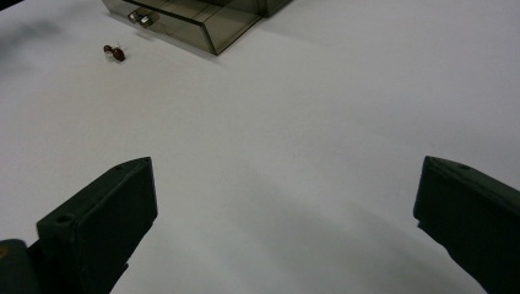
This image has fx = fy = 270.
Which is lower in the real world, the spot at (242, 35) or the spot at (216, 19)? The spot at (242, 35)
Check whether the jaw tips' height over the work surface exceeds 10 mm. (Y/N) Y
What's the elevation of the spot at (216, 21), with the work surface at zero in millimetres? 26 mm
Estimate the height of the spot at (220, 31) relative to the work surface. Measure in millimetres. 16 mm
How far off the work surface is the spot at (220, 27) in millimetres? 19 mm
